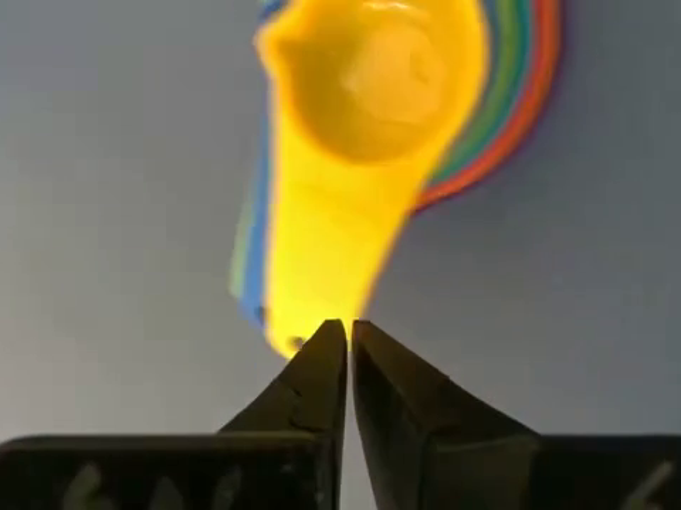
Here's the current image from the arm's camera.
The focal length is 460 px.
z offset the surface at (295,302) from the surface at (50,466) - 114 millimeters
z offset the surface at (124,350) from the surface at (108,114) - 41 millimeters
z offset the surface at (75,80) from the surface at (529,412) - 54 millimeters
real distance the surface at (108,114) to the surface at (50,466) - 254 millimeters
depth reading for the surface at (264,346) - 238 millimeters
